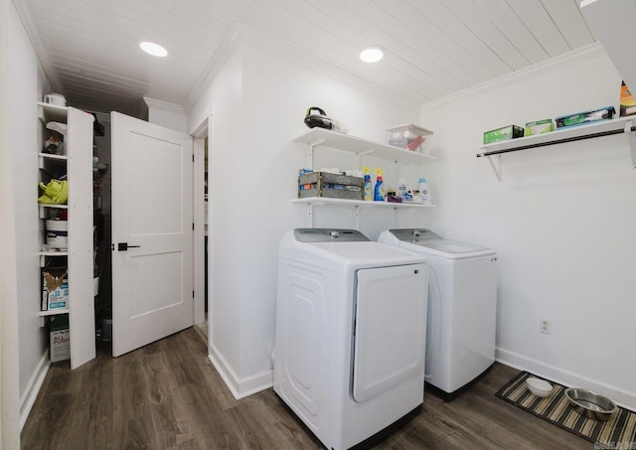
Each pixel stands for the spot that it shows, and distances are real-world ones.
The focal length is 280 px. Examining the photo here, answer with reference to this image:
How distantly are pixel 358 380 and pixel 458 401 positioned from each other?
940 millimetres

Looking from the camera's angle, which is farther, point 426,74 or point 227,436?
point 426,74

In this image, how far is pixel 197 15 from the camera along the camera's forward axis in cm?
162

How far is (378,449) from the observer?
1.43 meters

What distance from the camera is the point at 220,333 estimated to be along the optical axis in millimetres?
2174

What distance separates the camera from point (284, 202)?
1996mm

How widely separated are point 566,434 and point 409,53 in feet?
8.27

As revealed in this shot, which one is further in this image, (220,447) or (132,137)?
(132,137)

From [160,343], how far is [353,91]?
2870 mm

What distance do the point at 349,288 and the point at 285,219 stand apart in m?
0.85

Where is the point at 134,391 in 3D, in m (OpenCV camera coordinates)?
(-1.23, 1.12, 1.87)

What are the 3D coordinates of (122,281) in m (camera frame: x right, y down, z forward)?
(-1.65, 0.48, 2.35)

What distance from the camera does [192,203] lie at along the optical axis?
9.48 feet

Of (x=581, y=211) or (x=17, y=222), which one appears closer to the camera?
(x=17, y=222)

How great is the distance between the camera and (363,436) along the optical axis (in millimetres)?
1414

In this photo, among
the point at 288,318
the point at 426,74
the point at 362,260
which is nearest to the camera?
the point at 362,260

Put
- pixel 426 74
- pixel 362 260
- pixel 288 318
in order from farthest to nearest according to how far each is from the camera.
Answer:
pixel 426 74
pixel 288 318
pixel 362 260

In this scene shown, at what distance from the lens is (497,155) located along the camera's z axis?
235cm

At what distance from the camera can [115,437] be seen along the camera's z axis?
1.48 m

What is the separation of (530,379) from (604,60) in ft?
7.33

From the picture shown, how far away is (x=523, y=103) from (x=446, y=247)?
1352mm

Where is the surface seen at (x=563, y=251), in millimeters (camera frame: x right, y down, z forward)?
(1789, 195, 2021)

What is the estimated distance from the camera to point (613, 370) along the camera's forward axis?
71.6 inches
